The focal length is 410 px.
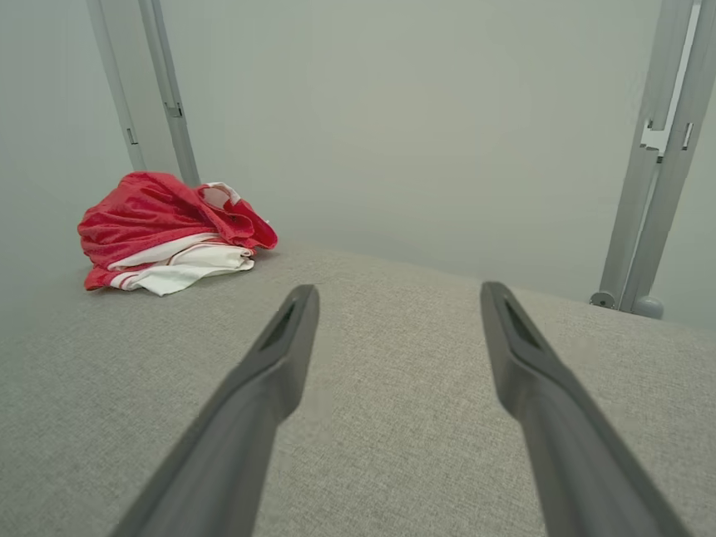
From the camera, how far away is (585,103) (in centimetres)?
54.0

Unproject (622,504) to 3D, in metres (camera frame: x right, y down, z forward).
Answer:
(0.037, 0.033, 0.054)

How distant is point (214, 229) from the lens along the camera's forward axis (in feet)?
1.606

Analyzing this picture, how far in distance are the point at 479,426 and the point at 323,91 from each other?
68.2 cm

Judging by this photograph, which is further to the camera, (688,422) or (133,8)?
(133,8)

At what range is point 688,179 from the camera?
513mm

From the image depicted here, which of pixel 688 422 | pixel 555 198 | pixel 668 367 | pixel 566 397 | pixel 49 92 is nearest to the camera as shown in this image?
pixel 566 397

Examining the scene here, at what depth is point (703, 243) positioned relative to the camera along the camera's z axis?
53.1 cm

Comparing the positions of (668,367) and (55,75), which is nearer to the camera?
(668,367)

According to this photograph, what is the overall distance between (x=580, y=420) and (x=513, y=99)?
62.2 cm

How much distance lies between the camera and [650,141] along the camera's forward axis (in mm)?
518

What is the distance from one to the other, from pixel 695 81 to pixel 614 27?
122mm

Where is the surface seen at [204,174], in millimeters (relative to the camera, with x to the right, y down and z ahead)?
(-383, -235, 1054)

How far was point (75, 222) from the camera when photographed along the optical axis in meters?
0.885

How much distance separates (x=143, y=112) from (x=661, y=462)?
1091 mm

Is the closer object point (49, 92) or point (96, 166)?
point (49, 92)

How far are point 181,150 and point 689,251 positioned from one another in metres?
1.073

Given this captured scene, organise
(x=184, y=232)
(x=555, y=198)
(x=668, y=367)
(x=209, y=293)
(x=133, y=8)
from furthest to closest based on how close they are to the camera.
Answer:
1. (x=133, y=8)
2. (x=555, y=198)
3. (x=184, y=232)
4. (x=209, y=293)
5. (x=668, y=367)

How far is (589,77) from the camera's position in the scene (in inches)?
20.68

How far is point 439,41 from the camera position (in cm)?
61.4

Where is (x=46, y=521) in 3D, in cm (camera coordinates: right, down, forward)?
(-17.2, 14.0, 23.1)

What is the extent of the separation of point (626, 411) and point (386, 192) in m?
0.588

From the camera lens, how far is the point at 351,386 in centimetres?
29.1
